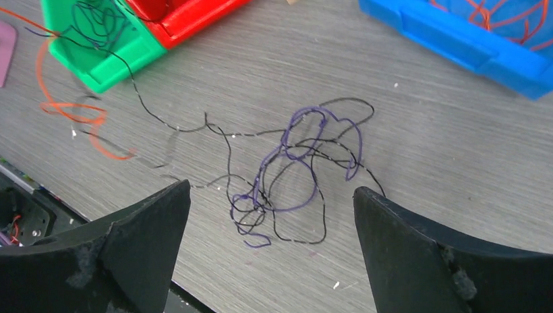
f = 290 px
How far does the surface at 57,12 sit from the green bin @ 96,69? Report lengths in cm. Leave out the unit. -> 7.7
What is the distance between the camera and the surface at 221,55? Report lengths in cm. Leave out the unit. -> 34.1
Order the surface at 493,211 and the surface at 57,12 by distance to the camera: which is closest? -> surface at 493,211
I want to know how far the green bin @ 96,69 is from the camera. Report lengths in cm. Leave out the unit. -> 35.7
